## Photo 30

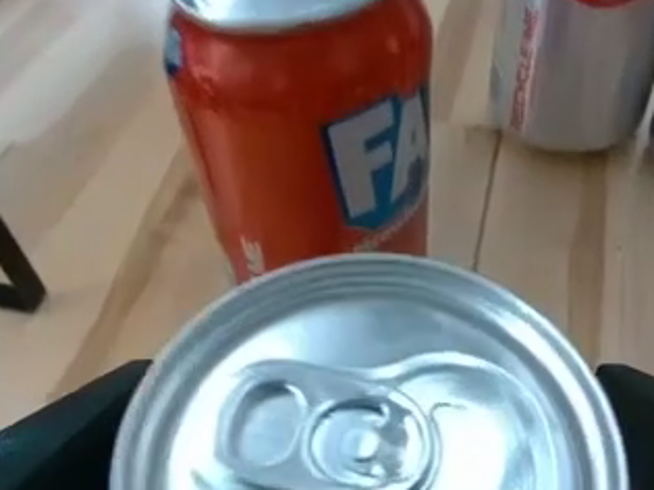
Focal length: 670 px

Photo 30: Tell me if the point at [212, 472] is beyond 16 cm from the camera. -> no
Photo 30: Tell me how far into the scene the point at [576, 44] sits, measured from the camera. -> 24.4 cm
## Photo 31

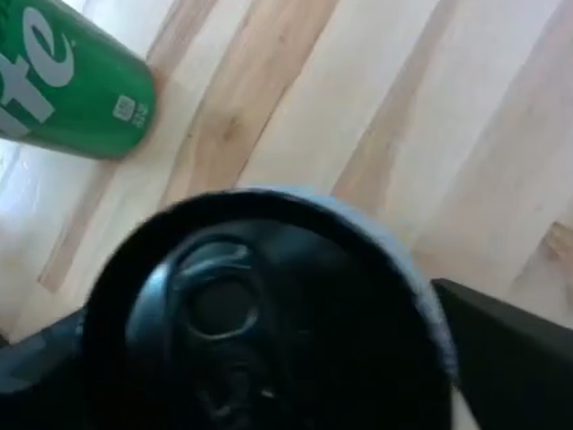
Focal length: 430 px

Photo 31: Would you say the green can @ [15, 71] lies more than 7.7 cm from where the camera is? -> yes
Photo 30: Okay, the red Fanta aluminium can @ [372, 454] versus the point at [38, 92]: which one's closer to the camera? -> the red Fanta aluminium can @ [372, 454]
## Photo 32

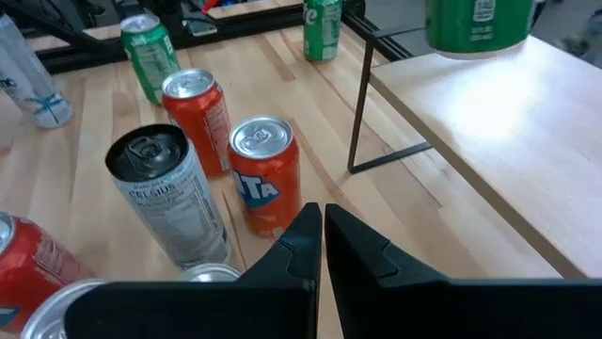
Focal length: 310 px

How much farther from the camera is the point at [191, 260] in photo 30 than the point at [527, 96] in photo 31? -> 6.7 cm
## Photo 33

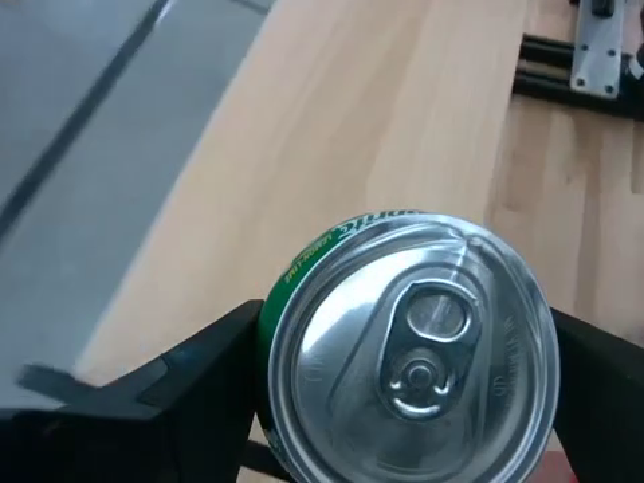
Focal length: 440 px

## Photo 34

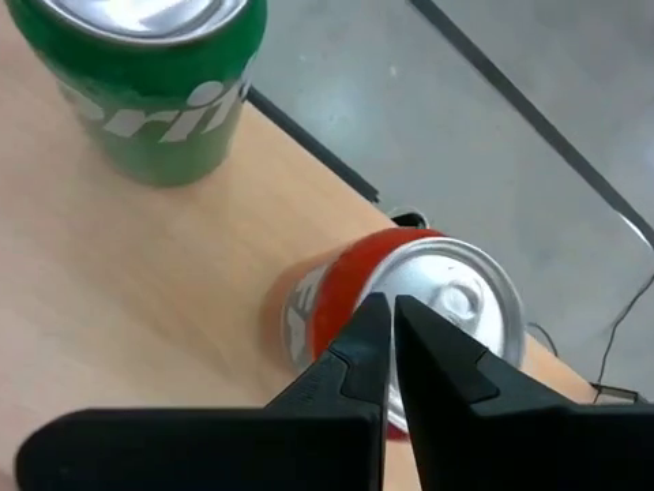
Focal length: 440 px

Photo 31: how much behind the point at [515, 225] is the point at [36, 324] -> 5.7 cm
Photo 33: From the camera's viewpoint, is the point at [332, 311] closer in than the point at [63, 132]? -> yes
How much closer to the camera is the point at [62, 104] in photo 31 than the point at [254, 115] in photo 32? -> 31.1 cm
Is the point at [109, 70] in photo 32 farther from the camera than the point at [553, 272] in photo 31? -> yes
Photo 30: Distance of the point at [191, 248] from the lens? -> 26.8 cm
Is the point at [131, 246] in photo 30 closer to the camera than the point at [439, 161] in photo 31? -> no
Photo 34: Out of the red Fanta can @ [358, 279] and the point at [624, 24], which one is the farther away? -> the point at [624, 24]
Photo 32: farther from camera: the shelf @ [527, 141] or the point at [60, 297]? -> the shelf @ [527, 141]
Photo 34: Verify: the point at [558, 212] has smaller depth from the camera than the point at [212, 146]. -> no
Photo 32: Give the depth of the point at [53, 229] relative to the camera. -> 34.6 cm
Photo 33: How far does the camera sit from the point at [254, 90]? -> 31.6 cm
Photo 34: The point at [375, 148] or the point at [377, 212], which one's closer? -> the point at [377, 212]
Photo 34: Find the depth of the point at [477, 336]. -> 12.2 cm
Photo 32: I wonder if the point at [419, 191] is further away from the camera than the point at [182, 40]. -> no
